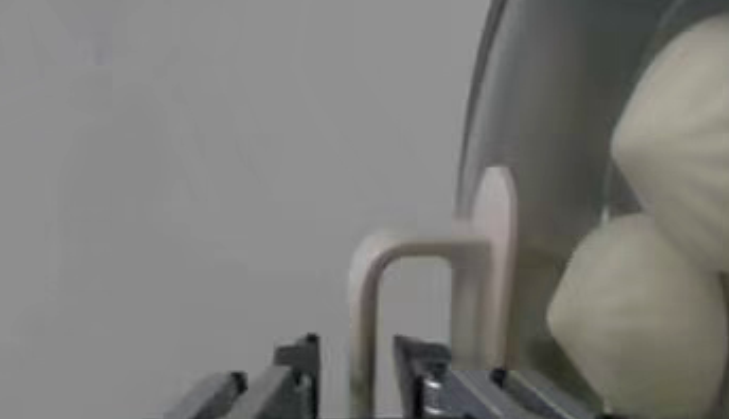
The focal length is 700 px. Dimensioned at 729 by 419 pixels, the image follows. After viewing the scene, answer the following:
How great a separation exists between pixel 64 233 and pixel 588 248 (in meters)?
0.40

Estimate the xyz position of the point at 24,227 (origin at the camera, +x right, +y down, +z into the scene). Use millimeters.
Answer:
(-264, 14, 523)

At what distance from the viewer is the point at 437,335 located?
55.9 centimetres

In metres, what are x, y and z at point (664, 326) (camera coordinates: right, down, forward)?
(0.103, 0.040, 0.247)

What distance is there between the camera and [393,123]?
53.8 centimetres

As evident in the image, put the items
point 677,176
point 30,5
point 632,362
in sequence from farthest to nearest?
point 30,5 → point 632,362 → point 677,176

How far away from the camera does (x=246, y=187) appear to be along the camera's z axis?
534 millimetres

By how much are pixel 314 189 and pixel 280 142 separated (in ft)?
0.15

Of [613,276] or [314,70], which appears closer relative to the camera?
[613,276]

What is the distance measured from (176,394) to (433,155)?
27.6 centimetres

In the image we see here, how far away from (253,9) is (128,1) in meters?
0.10

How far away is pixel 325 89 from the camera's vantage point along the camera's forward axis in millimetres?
531

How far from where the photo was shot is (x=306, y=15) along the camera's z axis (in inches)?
20.61

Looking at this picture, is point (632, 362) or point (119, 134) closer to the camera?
point (632, 362)

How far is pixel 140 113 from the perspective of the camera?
522 mm

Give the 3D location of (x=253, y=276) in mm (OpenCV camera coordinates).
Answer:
(-88, 52, 542)

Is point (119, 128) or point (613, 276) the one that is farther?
point (119, 128)

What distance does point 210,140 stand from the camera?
1.732 feet

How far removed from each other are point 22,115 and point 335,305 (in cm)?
28.3

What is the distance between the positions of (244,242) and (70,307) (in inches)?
5.73

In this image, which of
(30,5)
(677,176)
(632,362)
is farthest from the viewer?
(30,5)

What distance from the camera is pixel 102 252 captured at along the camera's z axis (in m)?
0.53

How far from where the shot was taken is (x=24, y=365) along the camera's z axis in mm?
533
